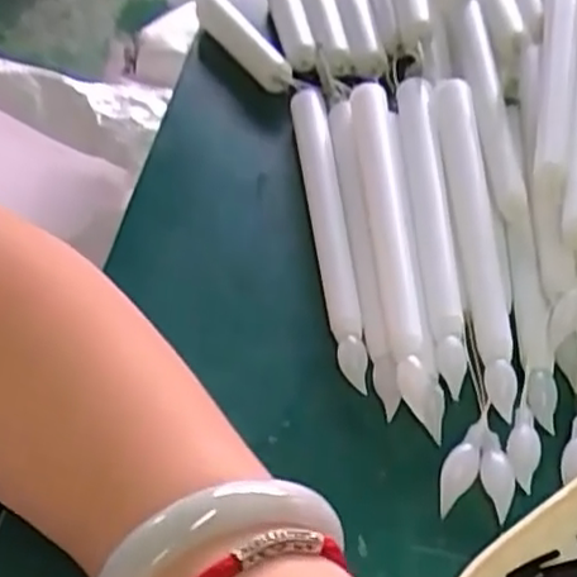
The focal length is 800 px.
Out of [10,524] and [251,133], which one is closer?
[10,524]

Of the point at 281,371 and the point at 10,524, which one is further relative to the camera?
the point at 281,371

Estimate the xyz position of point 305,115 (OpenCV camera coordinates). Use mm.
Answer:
(8, -84, 394)

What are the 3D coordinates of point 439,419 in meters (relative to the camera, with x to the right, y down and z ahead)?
(0.052, 0.045, 0.275)

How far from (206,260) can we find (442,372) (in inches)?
4.90

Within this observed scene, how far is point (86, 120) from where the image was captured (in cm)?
43.8

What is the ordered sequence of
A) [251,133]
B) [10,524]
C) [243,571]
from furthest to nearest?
[251,133], [10,524], [243,571]

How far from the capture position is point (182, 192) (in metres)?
0.381

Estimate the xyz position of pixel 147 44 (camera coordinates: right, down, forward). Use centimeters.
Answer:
(-13.8, -23.7, 78.9)

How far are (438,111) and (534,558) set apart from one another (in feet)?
0.698

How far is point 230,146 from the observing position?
1.327 feet

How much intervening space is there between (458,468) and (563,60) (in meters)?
0.209

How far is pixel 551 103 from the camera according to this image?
0.358m

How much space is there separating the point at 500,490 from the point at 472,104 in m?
0.186

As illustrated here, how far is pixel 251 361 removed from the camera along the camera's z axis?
313 millimetres

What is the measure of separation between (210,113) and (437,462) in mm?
237

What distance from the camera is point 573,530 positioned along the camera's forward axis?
242mm

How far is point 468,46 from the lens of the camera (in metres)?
0.446

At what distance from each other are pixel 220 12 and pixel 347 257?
0.197 m

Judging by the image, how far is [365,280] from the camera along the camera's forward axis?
319mm

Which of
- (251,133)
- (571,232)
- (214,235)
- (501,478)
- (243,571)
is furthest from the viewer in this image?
(251,133)

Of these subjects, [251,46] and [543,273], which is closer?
[543,273]

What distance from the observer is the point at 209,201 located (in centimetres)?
37.8
